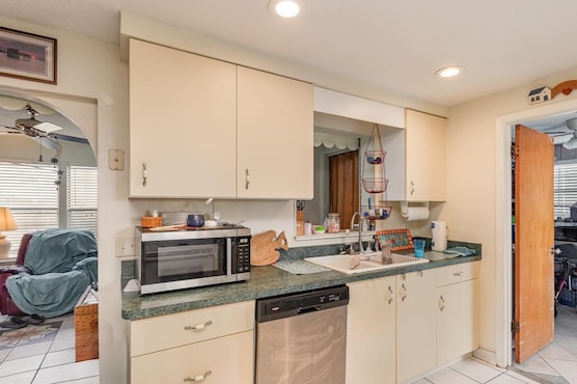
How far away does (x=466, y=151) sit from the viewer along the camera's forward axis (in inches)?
109

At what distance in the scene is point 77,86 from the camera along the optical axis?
1.79 meters

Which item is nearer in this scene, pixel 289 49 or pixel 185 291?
pixel 185 291

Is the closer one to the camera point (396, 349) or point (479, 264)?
point (396, 349)

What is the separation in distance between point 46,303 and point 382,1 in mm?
4589

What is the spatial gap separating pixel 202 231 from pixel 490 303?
251cm

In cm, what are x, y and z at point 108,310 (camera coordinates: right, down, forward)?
(-106, 70, 186)

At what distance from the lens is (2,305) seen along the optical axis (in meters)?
3.78

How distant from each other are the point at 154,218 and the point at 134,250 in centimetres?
30

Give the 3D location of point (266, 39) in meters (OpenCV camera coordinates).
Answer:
(-0.13, -0.90, 1.81)

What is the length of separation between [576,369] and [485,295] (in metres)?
0.86

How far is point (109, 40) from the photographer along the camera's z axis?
1854 mm

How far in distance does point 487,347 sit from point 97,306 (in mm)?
3038

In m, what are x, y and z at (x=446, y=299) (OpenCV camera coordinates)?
(1.28, 0.87, 2.44)

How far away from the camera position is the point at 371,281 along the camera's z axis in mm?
2020

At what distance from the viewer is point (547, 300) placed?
283 centimetres

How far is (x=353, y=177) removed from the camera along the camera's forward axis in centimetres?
290

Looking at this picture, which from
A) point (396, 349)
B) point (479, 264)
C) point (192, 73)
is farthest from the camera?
point (479, 264)

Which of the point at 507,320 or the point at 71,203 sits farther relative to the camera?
the point at 71,203

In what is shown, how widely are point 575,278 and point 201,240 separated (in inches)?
199

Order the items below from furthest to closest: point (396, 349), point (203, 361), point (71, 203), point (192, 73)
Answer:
1. point (71, 203)
2. point (396, 349)
3. point (192, 73)
4. point (203, 361)

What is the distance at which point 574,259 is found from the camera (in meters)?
3.88

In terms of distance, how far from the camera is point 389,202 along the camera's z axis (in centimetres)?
299
